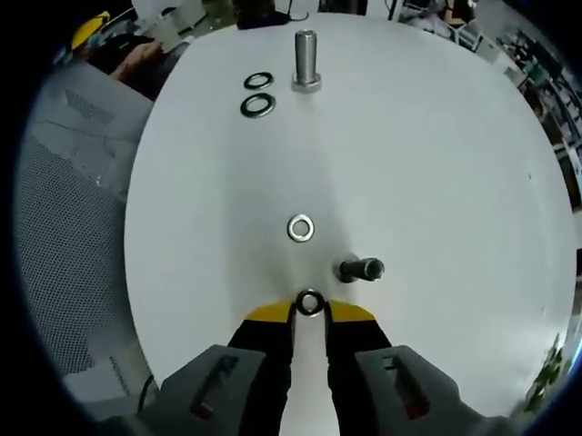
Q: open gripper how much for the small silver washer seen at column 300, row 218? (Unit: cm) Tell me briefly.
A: About 1.8 centimeters.
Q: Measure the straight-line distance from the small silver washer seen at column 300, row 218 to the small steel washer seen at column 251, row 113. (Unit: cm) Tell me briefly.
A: About 11.5 centimeters.
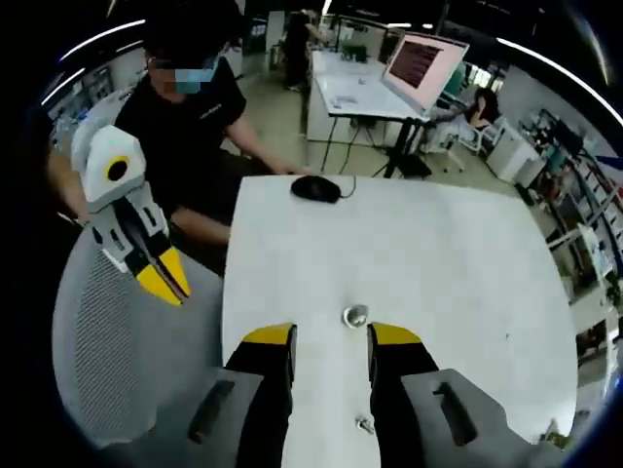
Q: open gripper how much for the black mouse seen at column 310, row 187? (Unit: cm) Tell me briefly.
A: About 5.6 centimeters.
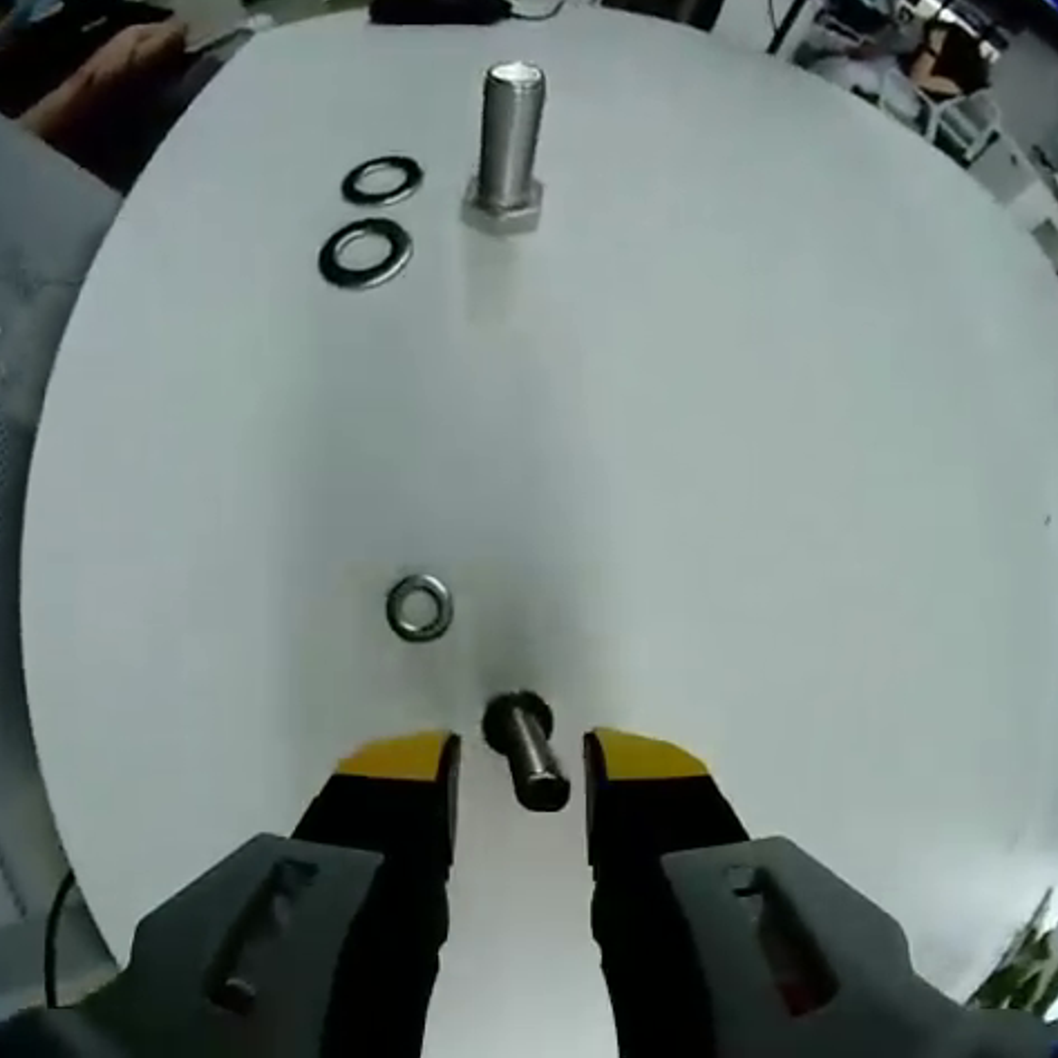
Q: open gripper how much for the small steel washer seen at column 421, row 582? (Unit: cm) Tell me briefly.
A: About 1.8 centimeters.
